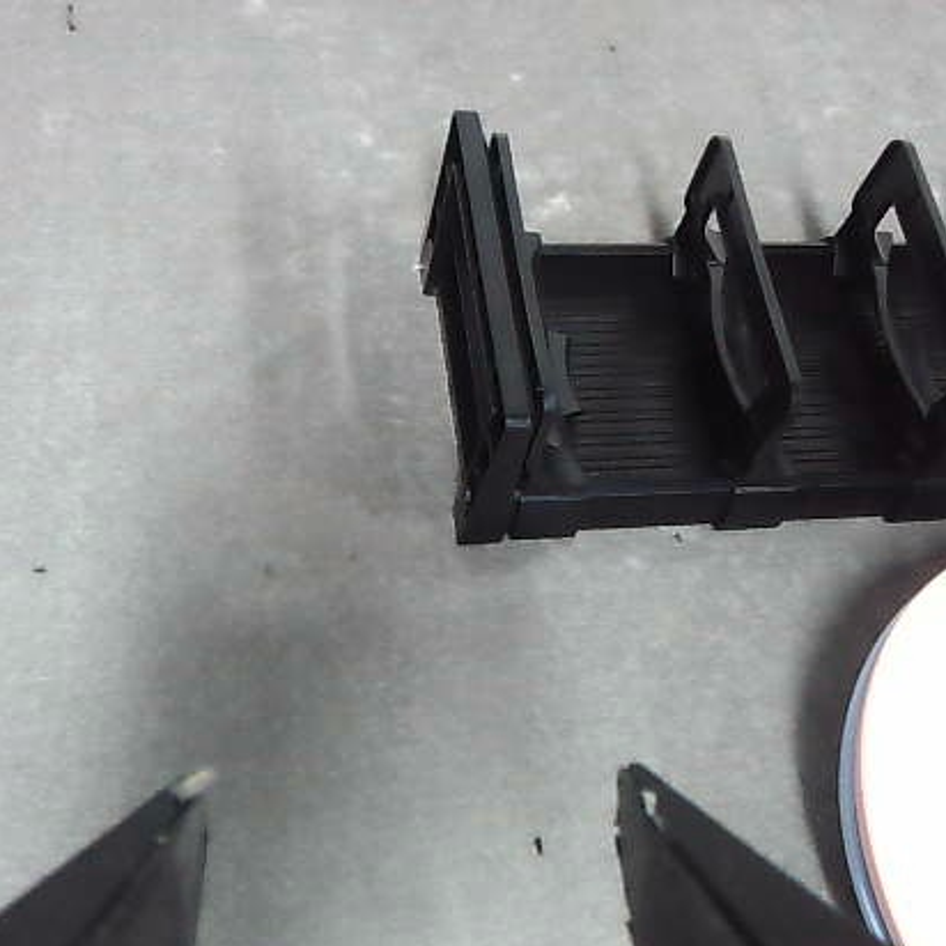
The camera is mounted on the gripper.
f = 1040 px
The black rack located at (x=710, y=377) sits 38.1 cm from the camera.
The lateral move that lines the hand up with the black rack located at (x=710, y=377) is 10.7 cm to the right.
